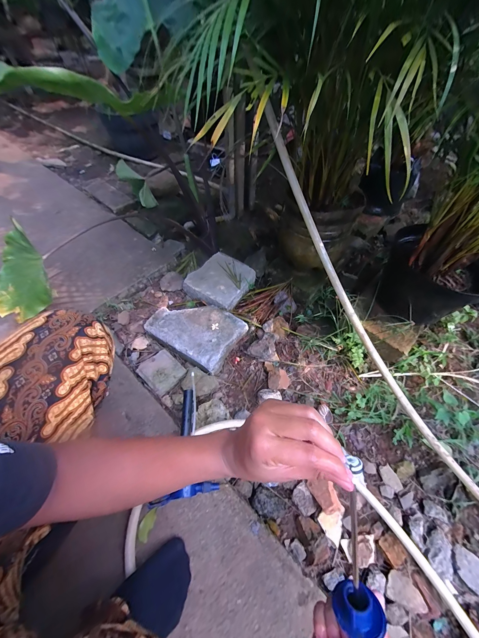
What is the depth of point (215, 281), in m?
0.85
